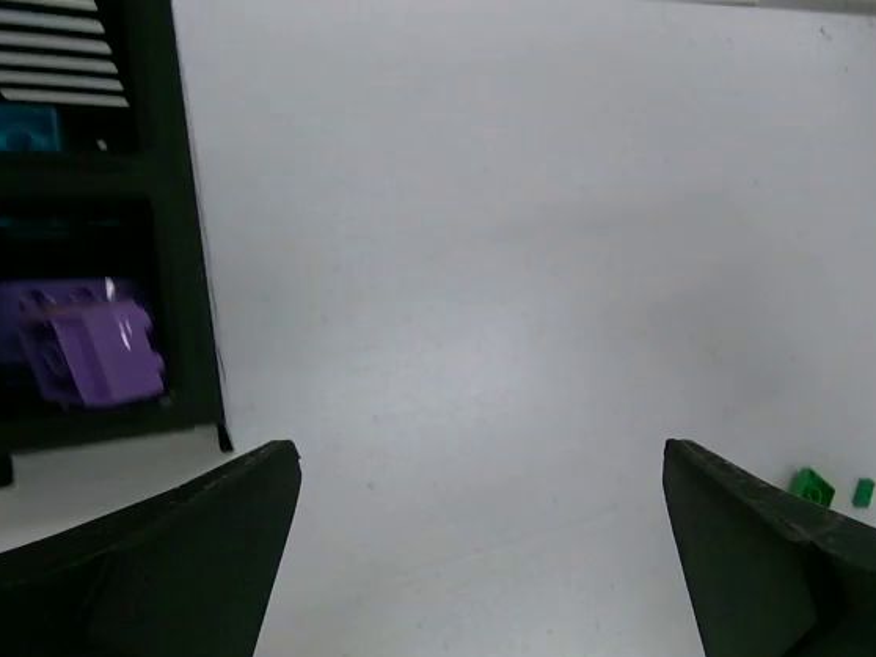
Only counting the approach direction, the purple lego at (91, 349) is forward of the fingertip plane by five centimetres.
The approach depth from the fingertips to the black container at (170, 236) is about ten centimetres.
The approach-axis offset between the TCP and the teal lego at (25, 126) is nineteen centimetres.
